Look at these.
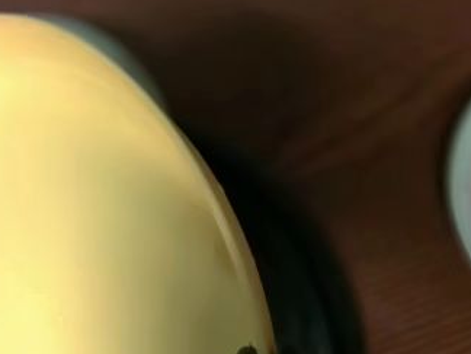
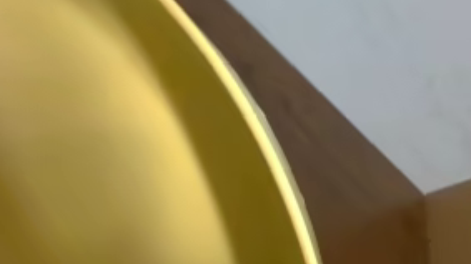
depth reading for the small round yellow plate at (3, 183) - 14.0 cm
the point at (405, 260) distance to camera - 78.2 cm
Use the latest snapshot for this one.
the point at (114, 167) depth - 12.5 cm
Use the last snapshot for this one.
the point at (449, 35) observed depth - 68.0 cm
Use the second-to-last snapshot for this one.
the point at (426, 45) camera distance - 32.1 cm
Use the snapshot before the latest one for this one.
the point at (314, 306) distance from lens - 27.2 cm
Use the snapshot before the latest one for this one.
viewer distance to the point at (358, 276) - 28.0 cm
